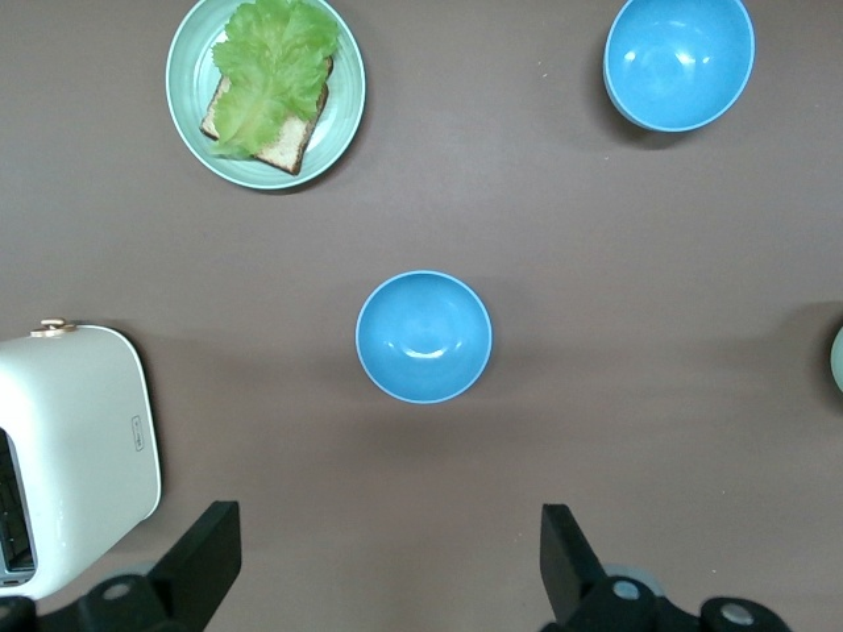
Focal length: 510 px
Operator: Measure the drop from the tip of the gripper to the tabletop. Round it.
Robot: 40 centimetres
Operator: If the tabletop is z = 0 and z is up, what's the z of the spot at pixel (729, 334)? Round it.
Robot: 0 centimetres
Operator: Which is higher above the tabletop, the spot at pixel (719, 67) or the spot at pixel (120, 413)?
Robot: the spot at pixel (120, 413)
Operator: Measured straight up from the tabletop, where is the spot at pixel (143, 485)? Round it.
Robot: 4 centimetres
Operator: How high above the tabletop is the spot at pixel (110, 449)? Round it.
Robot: 9 centimetres
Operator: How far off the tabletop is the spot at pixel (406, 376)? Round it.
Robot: 3 centimetres
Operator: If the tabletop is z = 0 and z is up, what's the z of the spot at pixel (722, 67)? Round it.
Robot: 2 centimetres
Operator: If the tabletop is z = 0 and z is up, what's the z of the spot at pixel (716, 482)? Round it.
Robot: 0 centimetres
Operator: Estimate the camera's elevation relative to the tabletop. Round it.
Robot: 55 centimetres
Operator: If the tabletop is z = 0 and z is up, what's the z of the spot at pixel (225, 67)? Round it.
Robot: 3 centimetres
